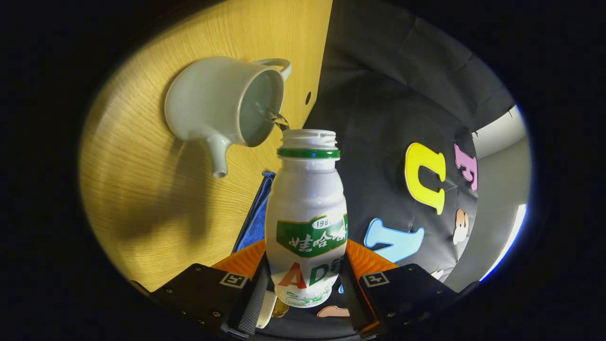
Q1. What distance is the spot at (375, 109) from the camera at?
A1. about 524 mm

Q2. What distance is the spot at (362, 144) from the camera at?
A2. about 518 mm

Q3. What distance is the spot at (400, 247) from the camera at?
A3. about 400 mm

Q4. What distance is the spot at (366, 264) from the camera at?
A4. about 80 mm

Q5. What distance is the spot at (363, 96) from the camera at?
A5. about 515 mm

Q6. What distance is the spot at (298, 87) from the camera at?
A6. about 361 mm

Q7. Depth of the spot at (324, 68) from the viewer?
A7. about 497 mm

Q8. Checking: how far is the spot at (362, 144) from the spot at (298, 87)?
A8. about 321 mm

